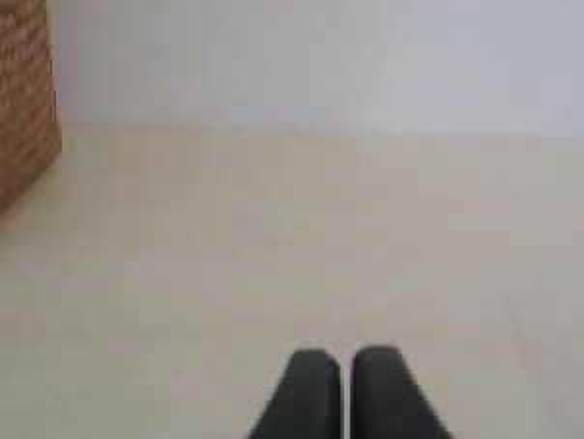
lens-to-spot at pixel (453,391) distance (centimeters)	44.9
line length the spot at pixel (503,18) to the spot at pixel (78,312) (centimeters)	34.7
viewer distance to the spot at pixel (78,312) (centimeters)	50.3
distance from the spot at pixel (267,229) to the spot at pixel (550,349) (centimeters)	18.7
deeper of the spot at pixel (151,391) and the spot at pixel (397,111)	spot at pixel (397,111)
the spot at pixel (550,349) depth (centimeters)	47.9
